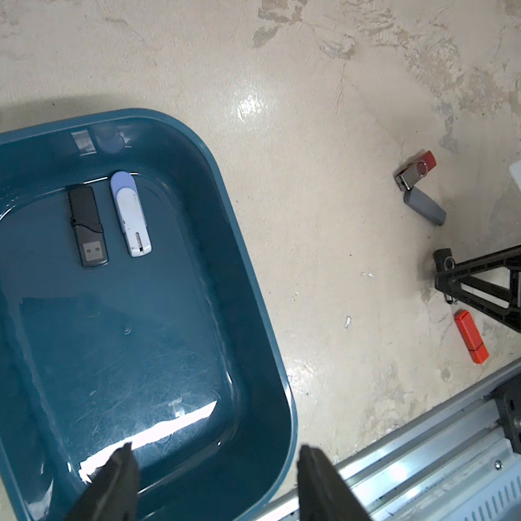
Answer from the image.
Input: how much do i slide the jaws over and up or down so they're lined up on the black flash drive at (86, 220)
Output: 0.096m left; 0.005m up
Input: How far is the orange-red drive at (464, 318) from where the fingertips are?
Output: 0.382m
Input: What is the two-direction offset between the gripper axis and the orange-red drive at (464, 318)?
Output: 0.260m right; 0.127m down
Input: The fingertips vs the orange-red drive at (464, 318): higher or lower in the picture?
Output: Lower
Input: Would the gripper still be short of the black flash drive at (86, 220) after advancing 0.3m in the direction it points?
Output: No
